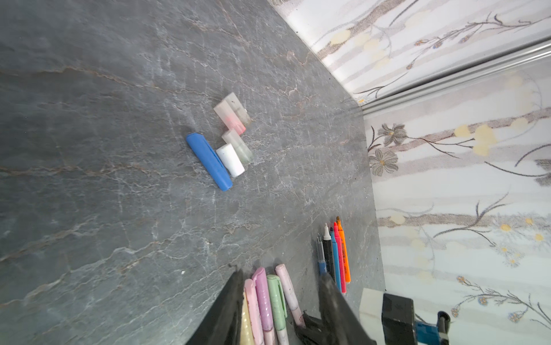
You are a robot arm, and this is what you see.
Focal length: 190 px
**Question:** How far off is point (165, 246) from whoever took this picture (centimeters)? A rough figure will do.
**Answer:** 15 cm

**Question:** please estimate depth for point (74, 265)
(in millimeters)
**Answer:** 109 mm

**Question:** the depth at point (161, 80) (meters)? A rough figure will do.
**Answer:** 0.16 m

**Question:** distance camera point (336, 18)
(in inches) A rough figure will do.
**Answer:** 16 in

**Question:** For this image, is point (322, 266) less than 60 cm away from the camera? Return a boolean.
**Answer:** True

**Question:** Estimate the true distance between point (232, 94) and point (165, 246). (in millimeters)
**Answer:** 147 mm

